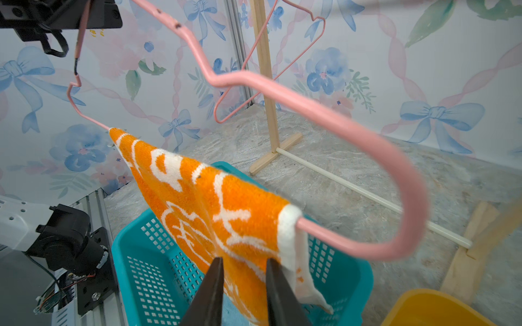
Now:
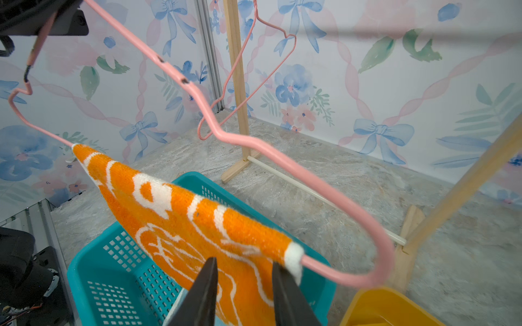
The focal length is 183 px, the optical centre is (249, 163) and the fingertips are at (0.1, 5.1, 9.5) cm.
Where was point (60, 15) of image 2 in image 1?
[93, 3]
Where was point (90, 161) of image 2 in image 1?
[121, 141]
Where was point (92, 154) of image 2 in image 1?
[123, 135]
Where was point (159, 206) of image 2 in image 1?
[171, 176]
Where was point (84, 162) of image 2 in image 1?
[117, 142]
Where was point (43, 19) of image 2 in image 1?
[80, 9]
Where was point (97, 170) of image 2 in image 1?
[126, 149]
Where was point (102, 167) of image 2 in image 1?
[129, 145]
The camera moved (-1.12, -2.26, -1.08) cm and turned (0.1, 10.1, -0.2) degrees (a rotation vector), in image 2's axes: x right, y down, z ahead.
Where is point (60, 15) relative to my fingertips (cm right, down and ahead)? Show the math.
Same point in image 1: (93, 3)
Lens distortion: small
Corrected for the turn = (93, 3) rotated by (-0.1, -10.1, 0.2) degrees = (28, -29)
Disparity in y = -29 - 15 = -44 px
Pixels from centre = -29 - 163 = -192 px
Depth = (focal length * move down - pixels from centre * move ahead) / disparity = (183 * (-2.26) - (-192) * (-1.08)) / (-44) = (-413.58 - 207.36) / (-44) = -620.94 / (-44) = 14.1 cm
Right of the camera ≈ -14.6 cm
Down from the camera ≈ -10.7 cm
Offset = (right, down, depth) - fingertips = (-14.6, -10.7, 14.1) - (0.1, 5.1, 9.5) = (-14.7, -15.8, 4.6) cm
If I closed now, would that point be between the fingertips? no
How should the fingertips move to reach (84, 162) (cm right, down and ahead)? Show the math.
Same point in image 1: (117, 142)
Lens distortion: small
Corrected for the turn = (117, 142) rotated by (-0.1, -10.1, 0.2) degrees = (60, 138)
Disparity in x = 60 - 84 = -24 px
Pixels from centre = 60 - 249 = -189 px
Depth = (focal length * move right - pixels from centre * move ahead) / disparity = (183 * (-1.12) - (-189) * (-1.08)) / (-24) = (-204.96 - 204.12) / (-24) = -409.08 / (-24) = 17.0 cm
Right of the camera = (x - centre x) * depth / focal length = (84 - 249) * 17.0 / 183 = -15.3 cm
Down from the camera = (y - centre y) * depth / focal length = (162 - 163) * 17.0 / 183 = -0.1 cm
Offset = (right, down, depth) - fingertips = (-15.3, -0.1, 17.0) - (0.1, 5.1, 9.5) = (-15.4, -5.2, 7.5) cm
If I closed now, would that point be between the fingertips? no
